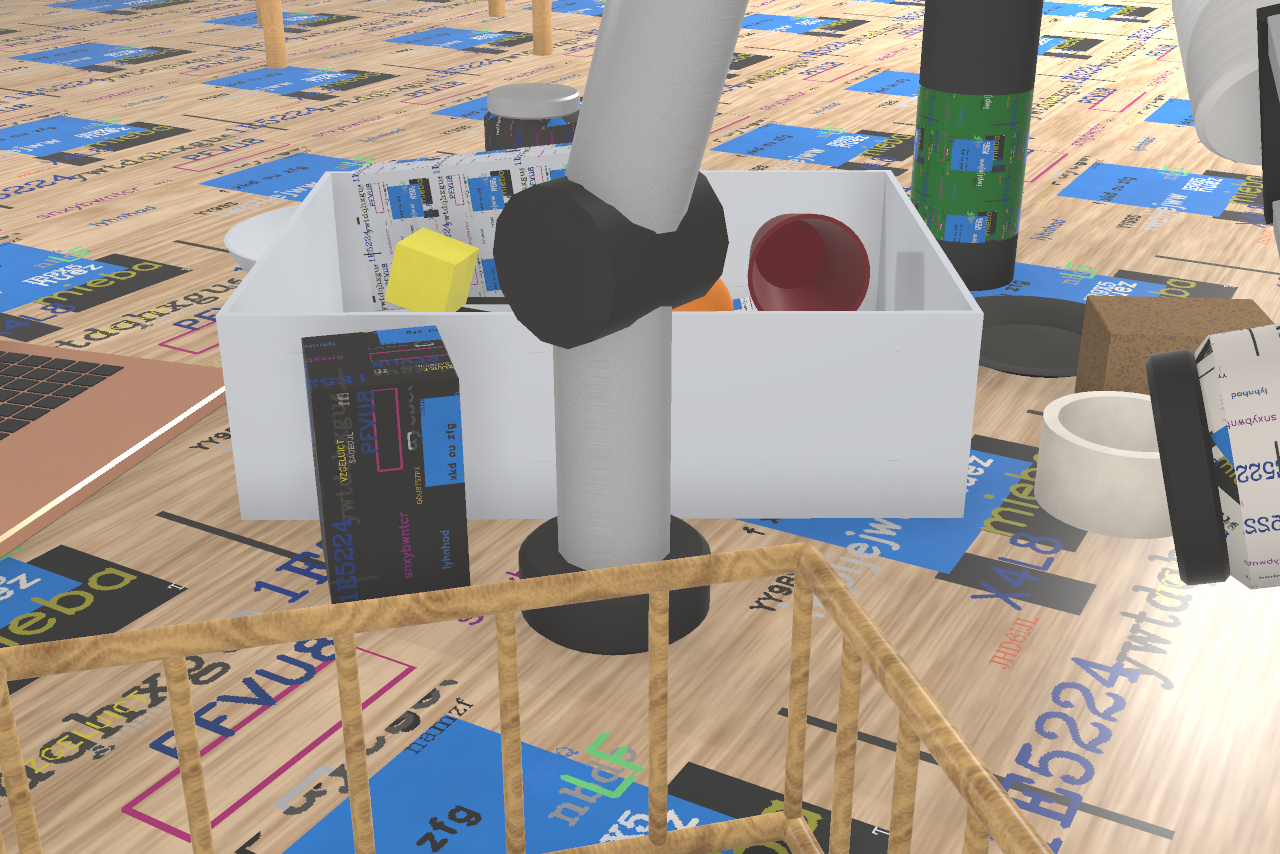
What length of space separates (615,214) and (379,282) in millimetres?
405

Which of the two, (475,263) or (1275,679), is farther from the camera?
(475,263)

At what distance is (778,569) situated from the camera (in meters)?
0.510

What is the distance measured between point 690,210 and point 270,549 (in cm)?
30.6

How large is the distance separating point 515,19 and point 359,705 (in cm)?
210.0

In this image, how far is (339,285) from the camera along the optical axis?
3.476 ft

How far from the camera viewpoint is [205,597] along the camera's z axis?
0.735 metres

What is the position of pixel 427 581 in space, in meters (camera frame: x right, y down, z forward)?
(-0.105, 0.076, 0.724)

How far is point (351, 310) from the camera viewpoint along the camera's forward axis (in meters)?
1.073

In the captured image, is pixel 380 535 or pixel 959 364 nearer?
pixel 380 535

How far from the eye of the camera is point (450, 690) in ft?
2.166

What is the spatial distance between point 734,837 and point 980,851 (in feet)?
0.550

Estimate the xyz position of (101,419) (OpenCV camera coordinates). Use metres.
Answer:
(-0.334, -0.005, 0.907)

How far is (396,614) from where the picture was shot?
18.85 inches

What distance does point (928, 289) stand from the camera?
2.898 feet

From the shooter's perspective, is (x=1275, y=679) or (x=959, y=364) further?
(x=959, y=364)

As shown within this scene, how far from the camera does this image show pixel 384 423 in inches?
26.95
